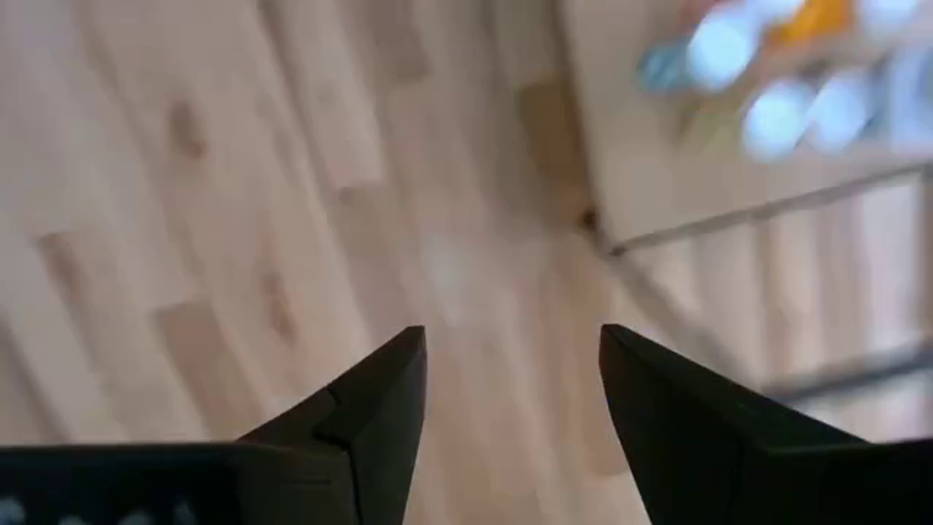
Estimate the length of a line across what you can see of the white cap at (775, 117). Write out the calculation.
Real size: about 2.5 cm
Endpoints: (751, 106), (804, 132)
Apparent size = sqrt((804 - 751)^2 + (132 - 106)^2) = 59 px
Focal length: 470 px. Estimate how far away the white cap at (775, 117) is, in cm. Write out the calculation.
Distance = focal length * real size / apparent size = 470 * 2.5 / 59 = 19.9 cm
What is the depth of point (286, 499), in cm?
4.2
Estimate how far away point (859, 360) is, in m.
0.336
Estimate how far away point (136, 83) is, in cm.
26.8
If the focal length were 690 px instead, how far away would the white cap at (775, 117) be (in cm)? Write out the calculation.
Distance = focal length * real size / apparent size = 690 * 2.5 / 59 = 29.2 cm
